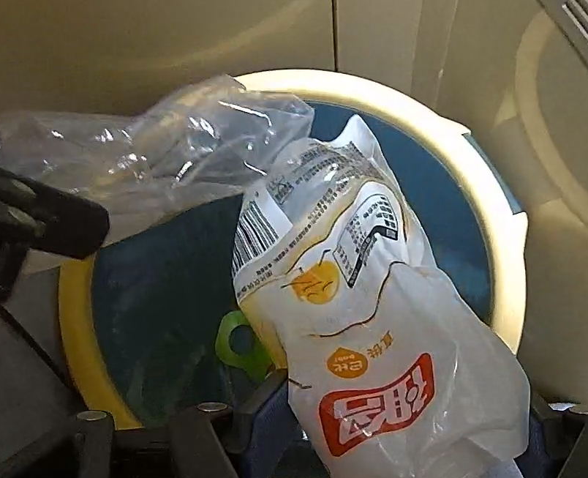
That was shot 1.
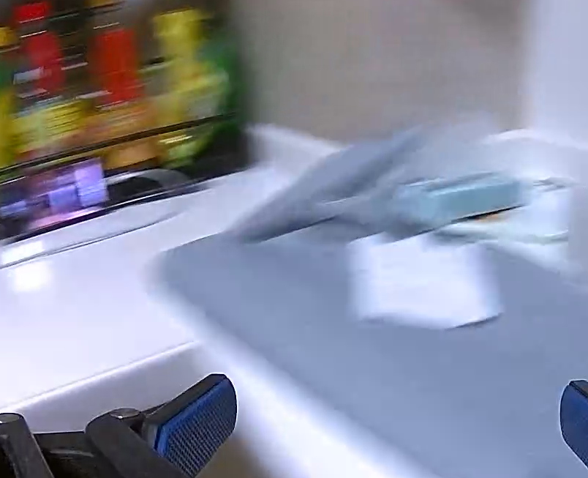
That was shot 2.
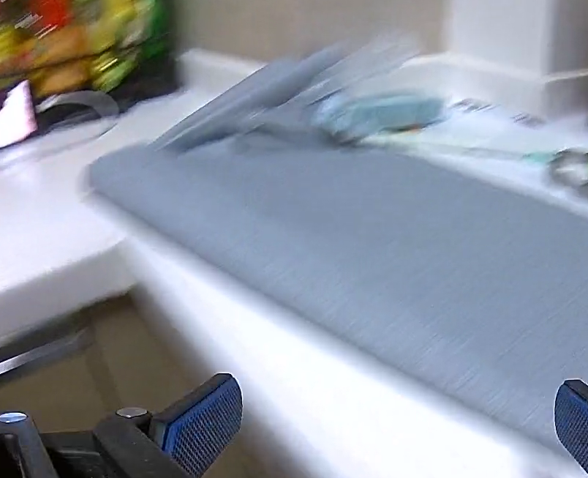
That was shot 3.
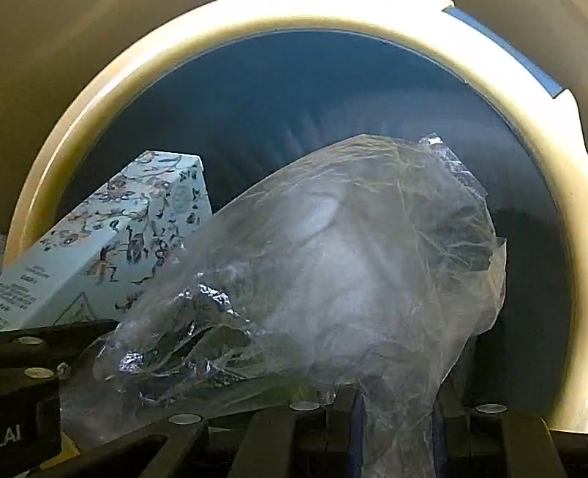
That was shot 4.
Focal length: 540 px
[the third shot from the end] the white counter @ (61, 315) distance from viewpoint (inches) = 17.4
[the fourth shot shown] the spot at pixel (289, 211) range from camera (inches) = 5.7
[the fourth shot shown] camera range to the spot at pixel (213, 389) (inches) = 5.1
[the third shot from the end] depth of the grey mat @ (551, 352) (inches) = 11.3
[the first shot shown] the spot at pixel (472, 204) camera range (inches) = 12.9
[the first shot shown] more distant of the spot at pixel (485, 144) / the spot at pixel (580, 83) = spot at pixel (485, 144)
